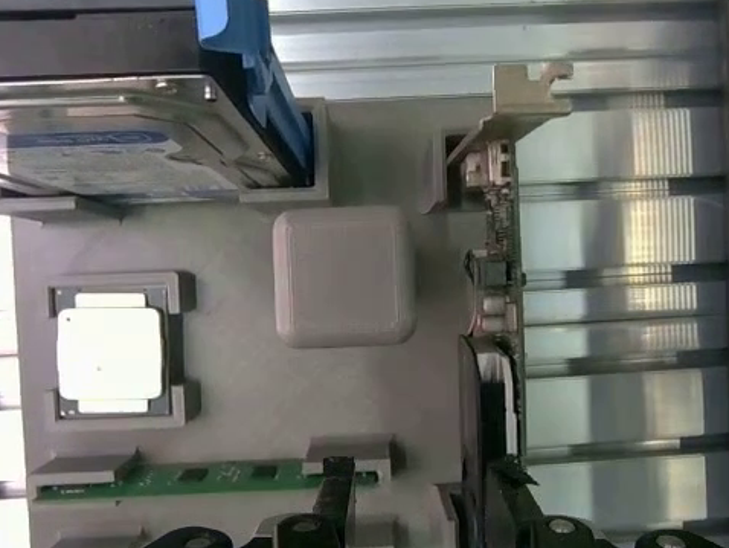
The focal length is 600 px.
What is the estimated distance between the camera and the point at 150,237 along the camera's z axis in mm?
265

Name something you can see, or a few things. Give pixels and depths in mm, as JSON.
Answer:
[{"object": "silver hard drive", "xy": [105, 148], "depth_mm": 162}, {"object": "square silver processor chip", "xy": [113, 351], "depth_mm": 250}, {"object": "gpu", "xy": [496, 301], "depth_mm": 191}, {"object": "grey moulded holder tray", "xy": [237, 248], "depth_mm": 265}]

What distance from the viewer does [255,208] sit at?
0.257 metres

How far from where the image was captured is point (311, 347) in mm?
125

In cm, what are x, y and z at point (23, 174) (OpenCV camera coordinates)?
(-10.6, -3.1, 19.2)

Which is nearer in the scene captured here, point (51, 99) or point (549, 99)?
point (51, 99)

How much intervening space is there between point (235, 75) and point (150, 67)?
17mm

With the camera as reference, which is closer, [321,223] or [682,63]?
[321,223]

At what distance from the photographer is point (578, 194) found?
0.268 metres

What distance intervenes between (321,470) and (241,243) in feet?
0.335

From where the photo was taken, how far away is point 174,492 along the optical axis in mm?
238

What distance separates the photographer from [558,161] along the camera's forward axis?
10.56 inches

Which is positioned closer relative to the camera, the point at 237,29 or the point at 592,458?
the point at 237,29

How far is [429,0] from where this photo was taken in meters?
0.270

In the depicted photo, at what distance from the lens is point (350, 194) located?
0.265 m

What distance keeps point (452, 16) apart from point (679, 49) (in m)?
0.104

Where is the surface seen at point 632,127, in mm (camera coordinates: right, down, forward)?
(121, -66, 267)

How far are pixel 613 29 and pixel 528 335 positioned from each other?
0.469 feet
